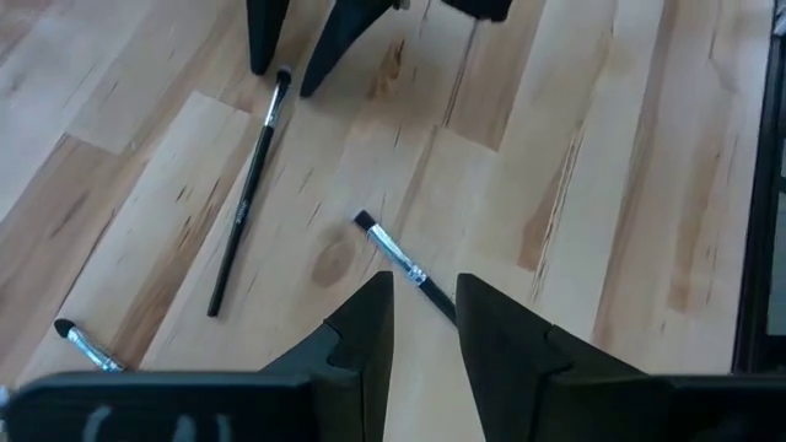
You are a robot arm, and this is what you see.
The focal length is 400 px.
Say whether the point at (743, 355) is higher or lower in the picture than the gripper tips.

The point at (743, 355) is lower in the picture.

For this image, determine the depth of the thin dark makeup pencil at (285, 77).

About 22.9 centimeters.

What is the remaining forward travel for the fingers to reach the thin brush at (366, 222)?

I'd say 10.7 centimeters.

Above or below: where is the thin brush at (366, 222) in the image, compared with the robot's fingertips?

The thin brush at (366, 222) appears above the robot's fingertips in the image.

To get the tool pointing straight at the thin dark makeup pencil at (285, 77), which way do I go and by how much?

Go 7.4 centimeters to the left and 5.7 centimeters up.

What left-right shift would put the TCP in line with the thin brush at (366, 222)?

Roughly 2.6 centimeters to the left.

